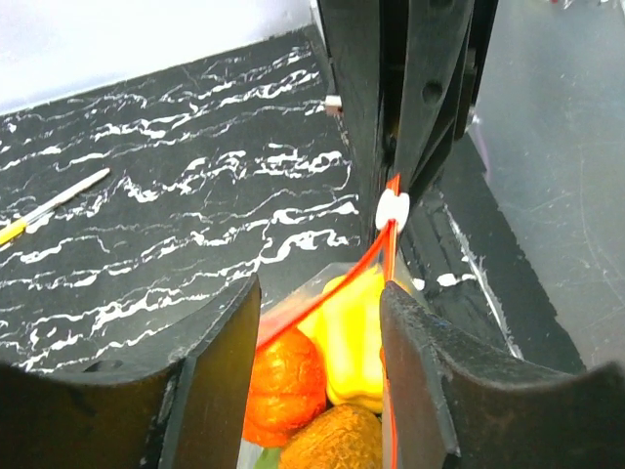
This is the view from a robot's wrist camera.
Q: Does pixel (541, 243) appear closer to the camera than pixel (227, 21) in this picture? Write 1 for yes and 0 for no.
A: 1
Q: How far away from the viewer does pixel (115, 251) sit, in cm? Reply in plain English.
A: The camera is 50.6 cm from pixel (115, 251).
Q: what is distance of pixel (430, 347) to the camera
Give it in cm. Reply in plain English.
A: I'd say 8.5 cm.
